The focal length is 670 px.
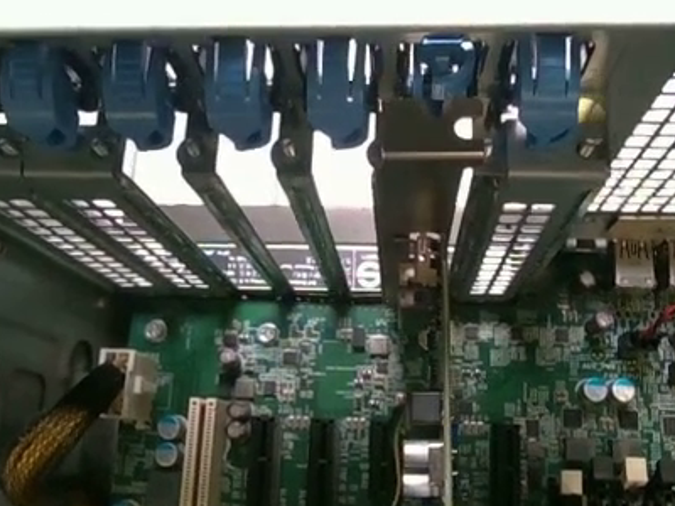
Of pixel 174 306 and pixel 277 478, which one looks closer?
pixel 277 478

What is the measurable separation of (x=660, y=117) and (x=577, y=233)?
0.225ft

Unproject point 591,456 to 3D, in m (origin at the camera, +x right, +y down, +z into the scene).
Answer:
(0.085, 0.068, 0.214)

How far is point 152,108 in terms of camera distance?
5.25 inches

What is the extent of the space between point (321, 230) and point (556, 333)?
10.4 cm

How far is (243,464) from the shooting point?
0.23m

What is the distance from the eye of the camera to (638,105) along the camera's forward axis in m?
0.14

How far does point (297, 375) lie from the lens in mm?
235

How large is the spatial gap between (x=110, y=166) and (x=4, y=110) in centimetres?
2.2

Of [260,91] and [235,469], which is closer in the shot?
[260,91]

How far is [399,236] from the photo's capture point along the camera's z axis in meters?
0.17

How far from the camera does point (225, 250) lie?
19.9 cm

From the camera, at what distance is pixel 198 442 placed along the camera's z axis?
219 mm

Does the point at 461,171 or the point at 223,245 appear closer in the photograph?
the point at 461,171

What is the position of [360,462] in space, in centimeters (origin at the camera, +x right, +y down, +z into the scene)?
(0.8, 7.2, 22.3)

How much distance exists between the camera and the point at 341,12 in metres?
0.10

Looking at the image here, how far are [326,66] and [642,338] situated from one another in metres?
0.14

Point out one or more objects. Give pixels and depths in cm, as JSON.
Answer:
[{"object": "slot covers", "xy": [127, 231], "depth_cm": 17.9}]
